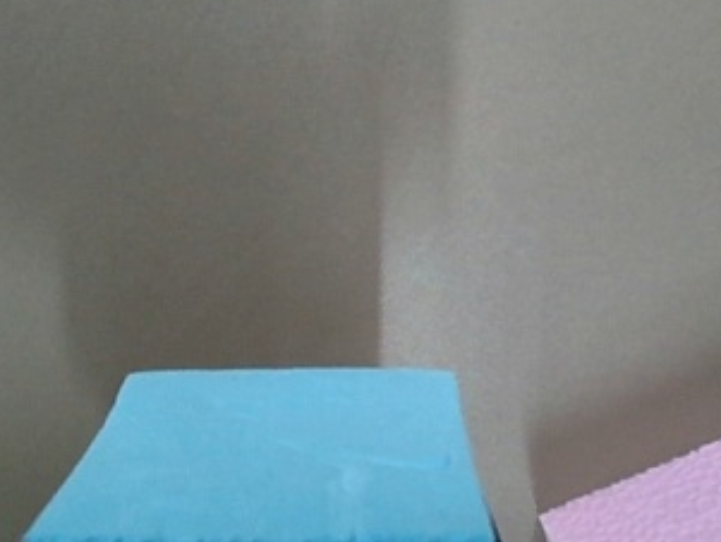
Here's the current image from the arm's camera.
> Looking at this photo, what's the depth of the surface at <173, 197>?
21.1 cm.
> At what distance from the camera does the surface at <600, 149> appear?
21.8 cm.
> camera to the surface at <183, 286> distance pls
21.7 cm.
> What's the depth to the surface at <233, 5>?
20.1 cm.
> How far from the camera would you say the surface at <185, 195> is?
21.2 cm.
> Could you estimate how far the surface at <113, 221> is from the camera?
21.2 cm.
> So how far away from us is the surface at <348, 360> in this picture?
22.6 cm.
